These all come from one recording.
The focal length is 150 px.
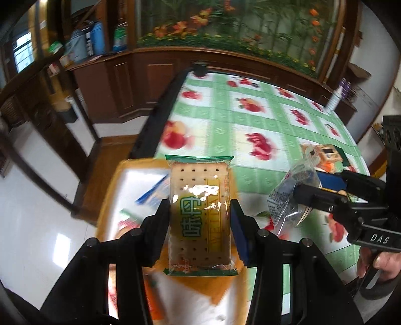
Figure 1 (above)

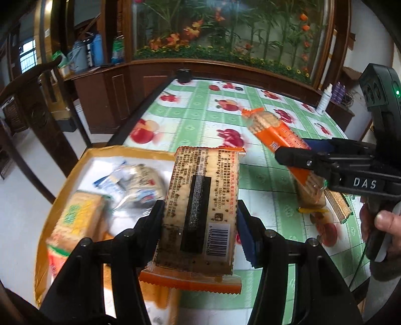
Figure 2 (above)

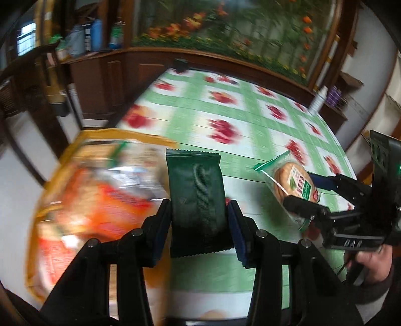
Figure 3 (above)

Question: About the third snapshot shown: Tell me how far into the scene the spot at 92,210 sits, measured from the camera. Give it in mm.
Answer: 126 mm

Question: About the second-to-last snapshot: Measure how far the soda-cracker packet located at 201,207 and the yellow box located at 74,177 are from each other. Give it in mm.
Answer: 226 mm

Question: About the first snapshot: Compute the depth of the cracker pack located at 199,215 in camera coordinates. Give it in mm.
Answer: 111 mm

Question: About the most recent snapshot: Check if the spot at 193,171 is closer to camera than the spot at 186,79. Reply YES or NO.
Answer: YES

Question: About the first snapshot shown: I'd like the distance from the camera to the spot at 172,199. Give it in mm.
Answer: 116 mm

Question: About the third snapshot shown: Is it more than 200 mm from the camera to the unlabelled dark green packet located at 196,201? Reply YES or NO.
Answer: NO

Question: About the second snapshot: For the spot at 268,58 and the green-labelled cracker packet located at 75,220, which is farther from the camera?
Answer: the spot at 268,58

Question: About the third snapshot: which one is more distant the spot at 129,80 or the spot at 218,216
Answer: the spot at 129,80

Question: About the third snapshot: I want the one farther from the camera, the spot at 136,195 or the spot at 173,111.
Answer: the spot at 173,111

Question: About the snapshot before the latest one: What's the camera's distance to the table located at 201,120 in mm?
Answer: 384 mm

